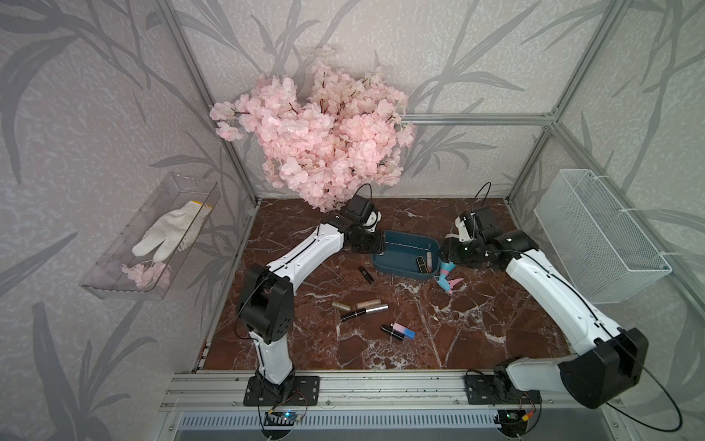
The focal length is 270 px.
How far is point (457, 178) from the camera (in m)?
1.203
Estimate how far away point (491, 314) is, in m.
0.895
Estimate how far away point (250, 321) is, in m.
0.495
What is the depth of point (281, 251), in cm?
105.4
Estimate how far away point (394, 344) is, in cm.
83.5
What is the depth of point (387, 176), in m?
0.717
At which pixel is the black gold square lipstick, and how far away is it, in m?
(423, 260), 1.002 m
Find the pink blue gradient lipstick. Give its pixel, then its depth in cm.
(410, 333), 84.3 cm
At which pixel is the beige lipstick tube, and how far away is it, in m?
(372, 303), 0.905 m
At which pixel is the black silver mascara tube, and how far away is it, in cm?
(381, 307), 88.7 cm
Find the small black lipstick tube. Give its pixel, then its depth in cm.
(364, 272), 97.5 cm
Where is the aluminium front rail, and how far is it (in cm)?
(338, 391), 76.3 cm
